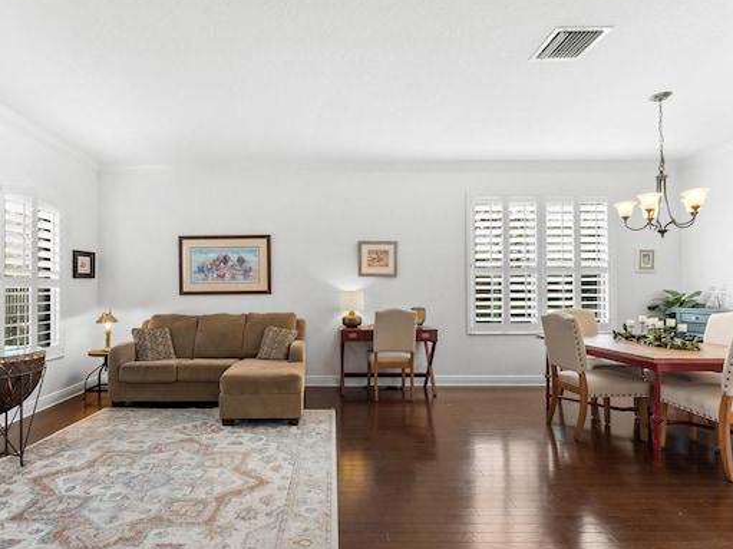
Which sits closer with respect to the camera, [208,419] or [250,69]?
[250,69]

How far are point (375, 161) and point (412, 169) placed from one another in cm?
52

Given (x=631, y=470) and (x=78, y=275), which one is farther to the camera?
(x=78, y=275)

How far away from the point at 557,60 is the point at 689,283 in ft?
13.6

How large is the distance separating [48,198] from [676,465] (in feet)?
20.4

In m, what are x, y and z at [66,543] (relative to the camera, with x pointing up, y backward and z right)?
(-1.30, -2.26, -1.44)

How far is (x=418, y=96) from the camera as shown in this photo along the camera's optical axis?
423 centimetres

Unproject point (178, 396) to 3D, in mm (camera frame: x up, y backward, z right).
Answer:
(-1263, -4928, -1946)

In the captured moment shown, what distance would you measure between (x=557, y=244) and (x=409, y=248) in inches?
75.6

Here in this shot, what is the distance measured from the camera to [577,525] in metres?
2.55

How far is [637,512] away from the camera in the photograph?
2713 mm

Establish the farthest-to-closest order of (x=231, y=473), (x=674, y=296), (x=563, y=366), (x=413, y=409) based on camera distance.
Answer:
1. (x=674, y=296)
2. (x=413, y=409)
3. (x=563, y=366)
4. (x=231, y=473)

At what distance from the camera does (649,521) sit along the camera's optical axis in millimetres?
2609

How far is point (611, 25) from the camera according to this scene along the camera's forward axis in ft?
10.2

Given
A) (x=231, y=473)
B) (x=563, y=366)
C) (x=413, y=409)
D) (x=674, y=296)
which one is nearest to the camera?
(x=231, y=473)

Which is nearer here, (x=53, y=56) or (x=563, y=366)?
(x=53, y=56)

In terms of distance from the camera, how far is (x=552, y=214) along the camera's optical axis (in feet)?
20.9

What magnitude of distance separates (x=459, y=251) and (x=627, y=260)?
7.22 feet

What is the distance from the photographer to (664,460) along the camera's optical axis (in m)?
3.54

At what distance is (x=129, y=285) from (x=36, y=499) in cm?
383

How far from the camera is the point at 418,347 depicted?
6.23 m

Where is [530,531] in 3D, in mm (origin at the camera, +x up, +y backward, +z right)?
(-1328, -2486, 844)

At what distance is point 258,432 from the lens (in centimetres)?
409
